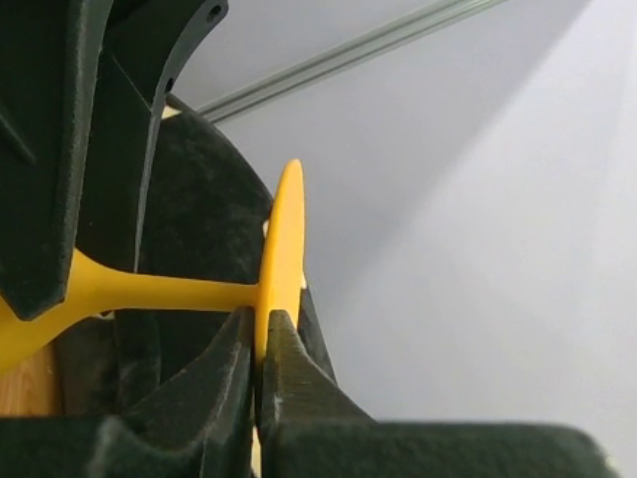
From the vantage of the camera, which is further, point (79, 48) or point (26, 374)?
point (26, 374)

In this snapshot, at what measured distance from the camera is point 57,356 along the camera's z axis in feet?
1.860

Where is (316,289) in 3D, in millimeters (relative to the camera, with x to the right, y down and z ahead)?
(-4, 77, 854)

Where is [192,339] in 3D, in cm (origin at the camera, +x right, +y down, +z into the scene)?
(-11.6, 9.3, 51.5)

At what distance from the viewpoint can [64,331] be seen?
562 millimetres

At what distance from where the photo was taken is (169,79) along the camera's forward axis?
0.652 feet

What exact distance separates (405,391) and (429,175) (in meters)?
0.323

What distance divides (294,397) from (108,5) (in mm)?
105

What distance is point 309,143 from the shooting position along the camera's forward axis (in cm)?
94.5

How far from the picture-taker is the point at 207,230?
579 millimetres

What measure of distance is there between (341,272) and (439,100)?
31.6 cm

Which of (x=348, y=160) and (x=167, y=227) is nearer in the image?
(x=167, y=227)

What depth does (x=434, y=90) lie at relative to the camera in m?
0.916

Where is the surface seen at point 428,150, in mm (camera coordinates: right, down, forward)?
(168, -137, 884)

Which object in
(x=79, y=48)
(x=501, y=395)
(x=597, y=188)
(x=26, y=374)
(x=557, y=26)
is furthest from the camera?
(x=557, y=26)

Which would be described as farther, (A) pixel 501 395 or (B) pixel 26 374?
(A) pixel 501 395

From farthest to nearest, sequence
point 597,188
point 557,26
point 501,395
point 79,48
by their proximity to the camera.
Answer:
1. point 557,26
2. point 597,188
3. point 501,395
4. point 79,48

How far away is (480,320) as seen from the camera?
777mm

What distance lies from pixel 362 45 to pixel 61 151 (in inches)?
35.03

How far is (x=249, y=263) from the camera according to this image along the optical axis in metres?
0.583

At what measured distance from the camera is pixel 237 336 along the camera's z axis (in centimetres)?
12.0

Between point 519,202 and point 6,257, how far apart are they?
78.0cm

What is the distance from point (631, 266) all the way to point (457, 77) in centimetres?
38.2
